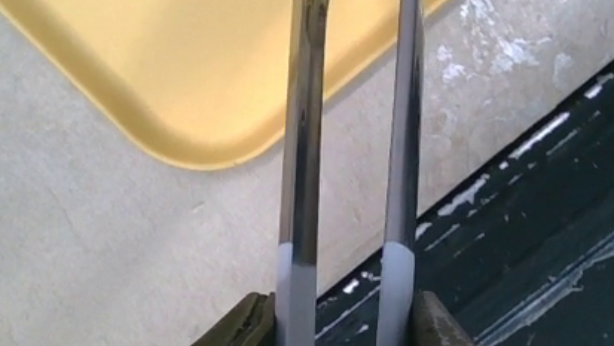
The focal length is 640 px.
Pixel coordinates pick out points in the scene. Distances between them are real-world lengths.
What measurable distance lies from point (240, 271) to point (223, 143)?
0.181 feet

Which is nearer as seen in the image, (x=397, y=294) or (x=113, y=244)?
(x=397, y=294)

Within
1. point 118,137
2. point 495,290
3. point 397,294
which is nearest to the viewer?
point 397,294

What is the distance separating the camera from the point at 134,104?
23.9 centimetres

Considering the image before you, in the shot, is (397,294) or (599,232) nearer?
(397,294)

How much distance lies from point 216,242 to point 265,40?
83mm

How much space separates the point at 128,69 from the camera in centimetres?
23.6

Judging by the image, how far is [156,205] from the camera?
255mm

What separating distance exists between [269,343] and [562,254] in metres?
0.19

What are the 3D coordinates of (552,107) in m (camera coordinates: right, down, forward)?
(0.099, -0.026, 0.249)

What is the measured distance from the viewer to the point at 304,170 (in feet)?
0.48

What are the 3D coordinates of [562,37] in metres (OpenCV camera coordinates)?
(0.100, -0.053, 0.241)

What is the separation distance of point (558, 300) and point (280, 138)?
0.458 feet

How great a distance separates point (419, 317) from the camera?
119 mm

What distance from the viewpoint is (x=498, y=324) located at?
272 mm

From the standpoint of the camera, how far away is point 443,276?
0.871 ft

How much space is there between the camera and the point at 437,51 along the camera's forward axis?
240 mm

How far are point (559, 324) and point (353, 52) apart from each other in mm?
151

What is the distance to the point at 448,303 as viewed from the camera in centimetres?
26.8

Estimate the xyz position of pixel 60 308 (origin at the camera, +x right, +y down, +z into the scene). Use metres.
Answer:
(-0.098, 0.055, 0.267)

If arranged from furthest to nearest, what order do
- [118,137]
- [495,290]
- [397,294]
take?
[495,290] > [118,137] > [397,294]

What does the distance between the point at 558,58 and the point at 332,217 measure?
11.0 cm
